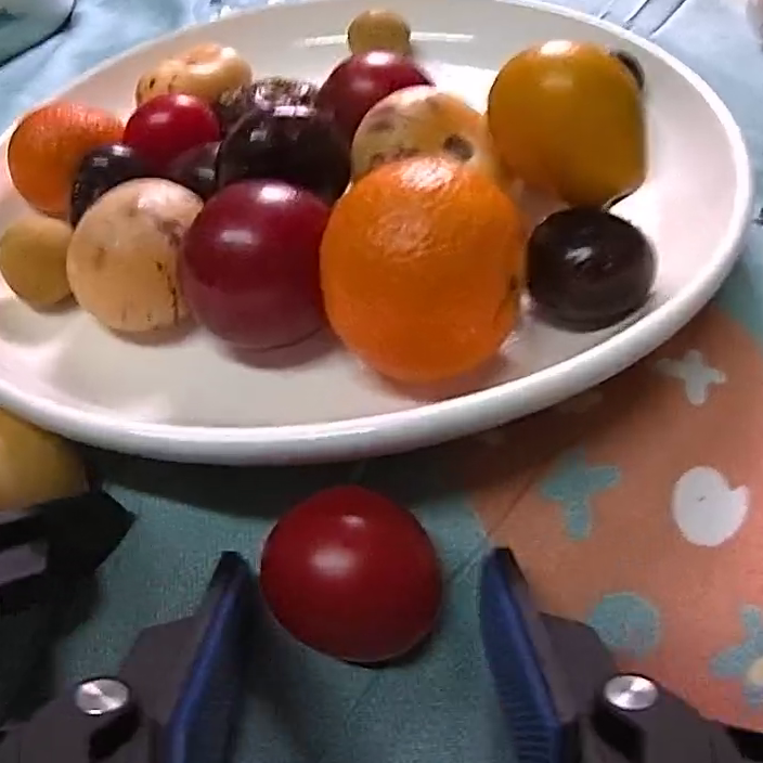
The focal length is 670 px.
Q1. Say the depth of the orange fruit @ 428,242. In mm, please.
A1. Its depth is about 122 mm.

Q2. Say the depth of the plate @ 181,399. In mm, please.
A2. Its depth is about 155 mm.

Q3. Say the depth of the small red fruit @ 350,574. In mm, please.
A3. Its depth is about 106 mm.

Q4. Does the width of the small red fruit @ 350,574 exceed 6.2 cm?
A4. no

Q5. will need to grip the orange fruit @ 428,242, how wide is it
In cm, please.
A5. About 4.0 cm across.

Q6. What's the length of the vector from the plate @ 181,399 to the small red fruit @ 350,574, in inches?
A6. Just about 2.8 in.

